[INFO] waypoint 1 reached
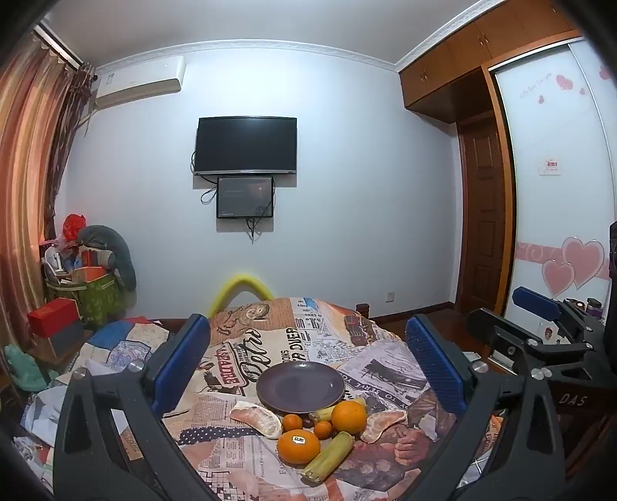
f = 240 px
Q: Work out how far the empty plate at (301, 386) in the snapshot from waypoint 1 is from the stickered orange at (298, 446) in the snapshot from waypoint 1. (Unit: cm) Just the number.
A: 22
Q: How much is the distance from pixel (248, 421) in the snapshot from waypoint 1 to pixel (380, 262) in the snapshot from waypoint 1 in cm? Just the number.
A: 180
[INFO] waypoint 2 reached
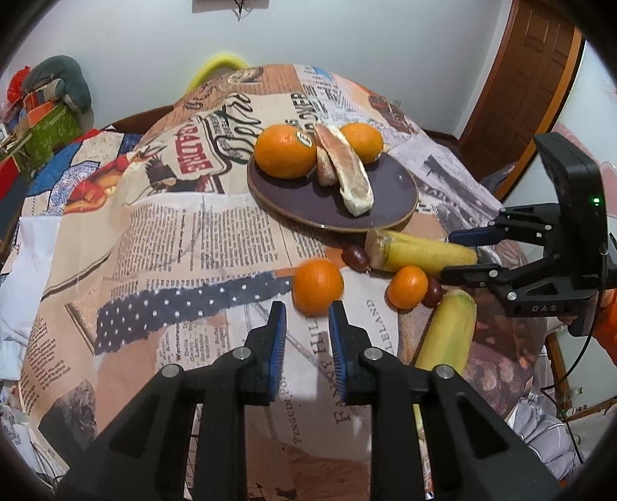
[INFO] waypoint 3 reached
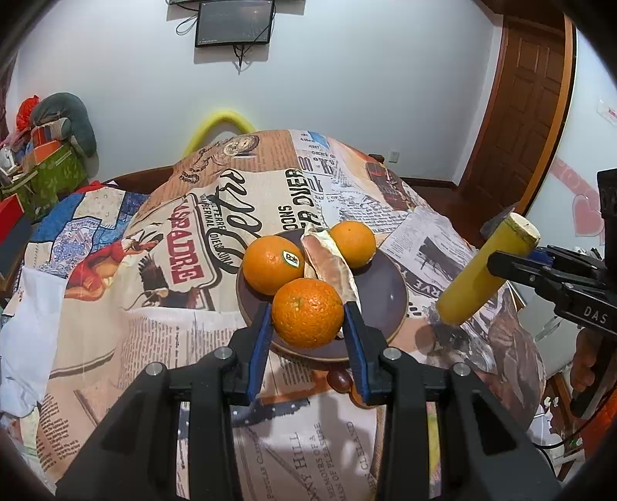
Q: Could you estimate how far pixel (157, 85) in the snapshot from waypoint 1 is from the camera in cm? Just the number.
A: 123
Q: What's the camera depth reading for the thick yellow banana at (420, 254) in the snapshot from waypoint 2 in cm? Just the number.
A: 18
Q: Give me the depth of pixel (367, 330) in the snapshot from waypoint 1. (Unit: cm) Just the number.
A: 83
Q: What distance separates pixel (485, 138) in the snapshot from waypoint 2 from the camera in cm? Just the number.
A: 152
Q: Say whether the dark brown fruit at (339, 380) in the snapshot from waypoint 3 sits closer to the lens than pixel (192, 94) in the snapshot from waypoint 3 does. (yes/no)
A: yes
